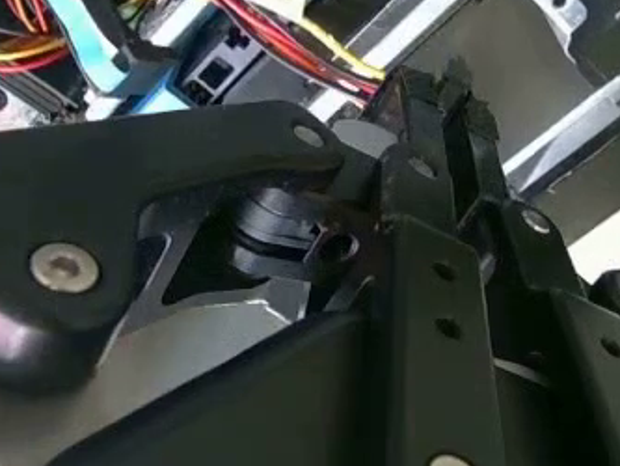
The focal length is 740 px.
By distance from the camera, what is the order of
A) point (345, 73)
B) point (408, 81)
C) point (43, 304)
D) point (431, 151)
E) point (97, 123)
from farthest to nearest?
point (345, 73), point (408, 81), point (431, 151), point (97, 123), point (43, 304)

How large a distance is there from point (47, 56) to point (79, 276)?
0.20 metres

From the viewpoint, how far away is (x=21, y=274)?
7.0 cm

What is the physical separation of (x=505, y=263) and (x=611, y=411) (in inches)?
1.47

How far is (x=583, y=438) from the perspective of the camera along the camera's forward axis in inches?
3.21

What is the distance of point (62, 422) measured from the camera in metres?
0.07

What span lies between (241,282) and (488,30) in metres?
0.20

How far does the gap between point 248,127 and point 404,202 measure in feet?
0.08

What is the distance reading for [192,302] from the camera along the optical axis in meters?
0.10

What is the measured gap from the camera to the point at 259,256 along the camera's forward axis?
0.11 meters

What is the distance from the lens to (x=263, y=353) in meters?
0.08

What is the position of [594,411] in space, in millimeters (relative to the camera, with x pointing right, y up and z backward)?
(32, -20, -81)

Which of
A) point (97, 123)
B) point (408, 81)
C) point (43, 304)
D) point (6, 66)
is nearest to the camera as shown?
point (43, 304)

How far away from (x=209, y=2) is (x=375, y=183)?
8.0 centimetres

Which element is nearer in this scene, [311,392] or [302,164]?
[311,392]

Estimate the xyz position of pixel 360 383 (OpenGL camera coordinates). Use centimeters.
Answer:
(0.5, -1.6, -7.9)

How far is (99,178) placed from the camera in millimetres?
84

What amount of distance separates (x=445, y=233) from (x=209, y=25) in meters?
0.10

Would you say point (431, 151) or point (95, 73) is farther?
point (95, 73)

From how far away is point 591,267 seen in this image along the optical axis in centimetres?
41.4

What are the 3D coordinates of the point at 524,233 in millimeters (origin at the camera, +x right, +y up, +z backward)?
(35, 0, -118)

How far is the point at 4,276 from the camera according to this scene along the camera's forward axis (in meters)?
0.07
